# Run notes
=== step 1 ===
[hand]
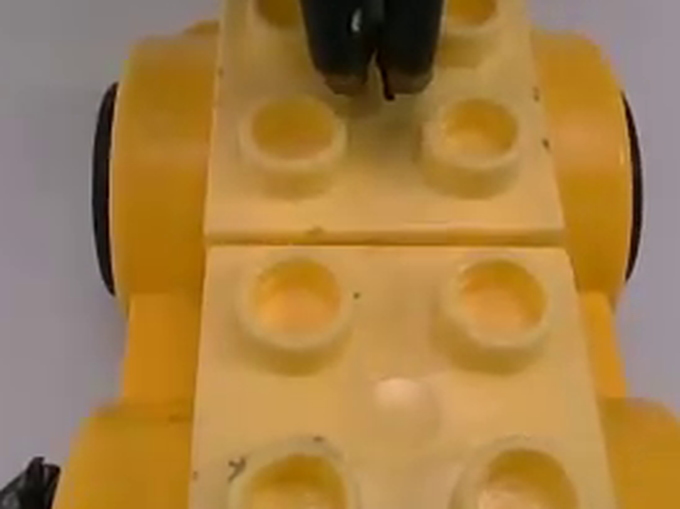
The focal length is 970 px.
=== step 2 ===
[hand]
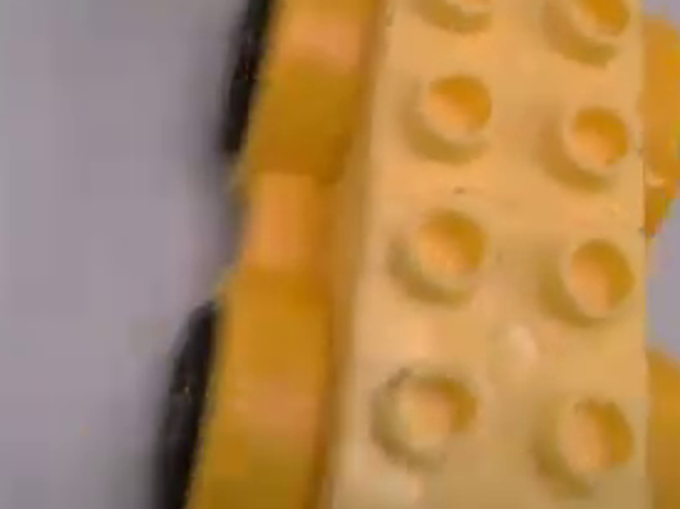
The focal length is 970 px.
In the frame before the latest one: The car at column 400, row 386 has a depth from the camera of 0.08 metres.
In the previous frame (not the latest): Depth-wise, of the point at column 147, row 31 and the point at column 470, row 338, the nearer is the point at column 470, row 338.
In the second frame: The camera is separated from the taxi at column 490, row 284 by 0.10 metres.
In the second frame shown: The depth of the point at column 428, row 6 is 0.11 metres.
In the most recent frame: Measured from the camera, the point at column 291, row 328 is 0.10 metres away.
